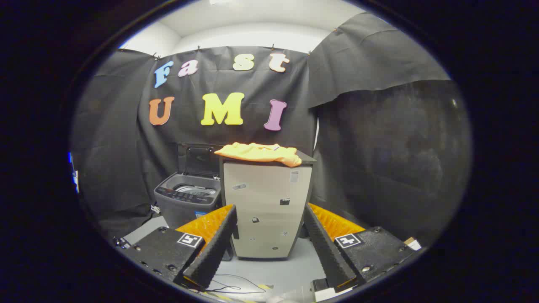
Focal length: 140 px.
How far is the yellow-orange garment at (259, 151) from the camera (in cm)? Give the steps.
Actual size ≈ 33.2 cm
Edges: (223, 146), (299, 157)
Apparent size = √((299 - 223)² + (157 - 146)²) = 77 px
Distance from the camera = focal length × actual size / apparent size = 140 × 33.2 / 77 = 60.4 cm
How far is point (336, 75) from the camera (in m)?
0.705
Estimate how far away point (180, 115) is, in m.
0.965
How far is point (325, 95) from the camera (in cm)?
85.2
